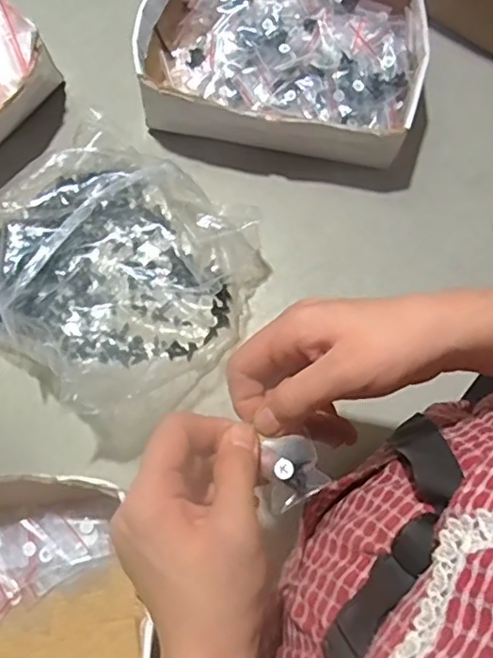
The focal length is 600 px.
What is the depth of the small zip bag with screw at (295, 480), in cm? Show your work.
Edges: (266, 438), (298, 504)
Physical size ≈ 4.1 cm
Size in pixels = √((298 - 266)² + (504 - 438)²) = 73 px
Distance from the camera = focal length × physical size / size in pixels = 600 × 4.1 / 73 = 33.7 cm
